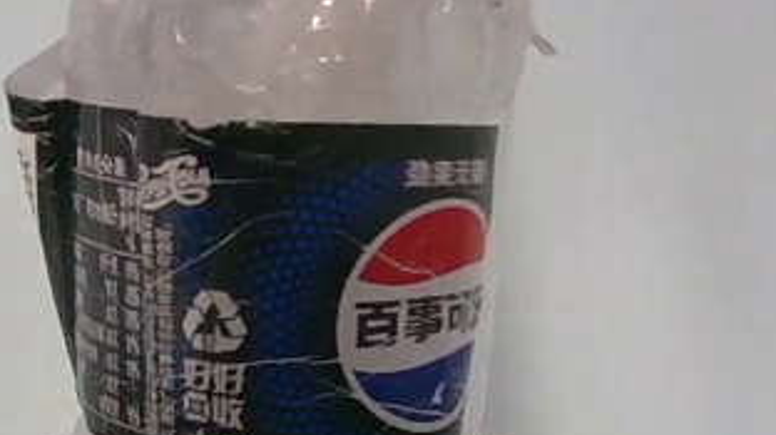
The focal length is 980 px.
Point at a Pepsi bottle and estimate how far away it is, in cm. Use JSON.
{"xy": [302, 31], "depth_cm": 10.2}
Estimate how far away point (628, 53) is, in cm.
29.2
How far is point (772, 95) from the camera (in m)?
0.278
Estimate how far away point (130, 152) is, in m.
0.106
